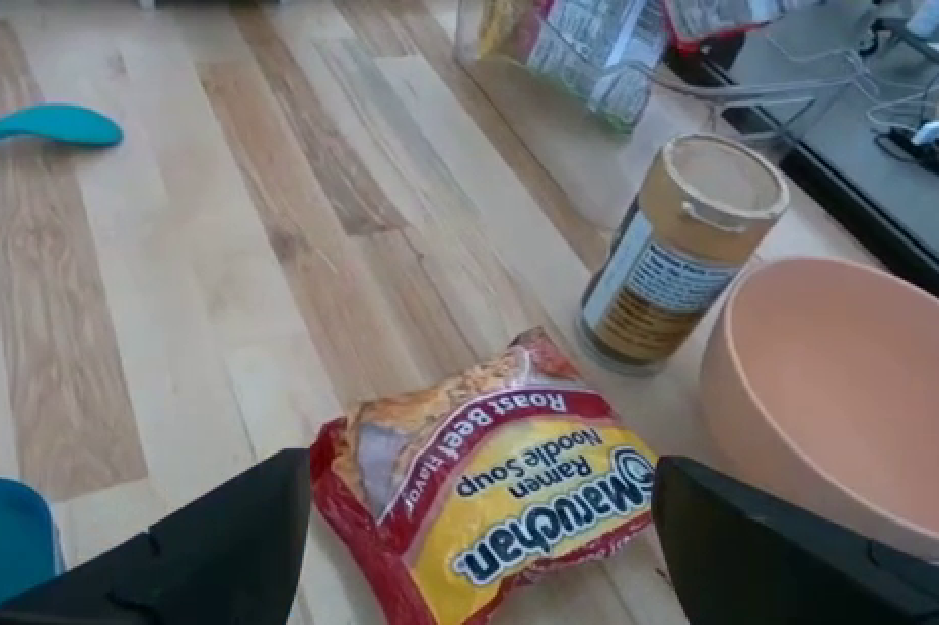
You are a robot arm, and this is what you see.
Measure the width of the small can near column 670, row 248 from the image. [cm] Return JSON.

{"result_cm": 5.4}

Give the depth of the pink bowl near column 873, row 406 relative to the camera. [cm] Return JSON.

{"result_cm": 33.4}

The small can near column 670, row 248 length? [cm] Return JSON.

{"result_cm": 11.7}

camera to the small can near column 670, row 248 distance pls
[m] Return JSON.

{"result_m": 0.286}

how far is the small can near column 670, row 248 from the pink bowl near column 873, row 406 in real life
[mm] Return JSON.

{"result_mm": 150}

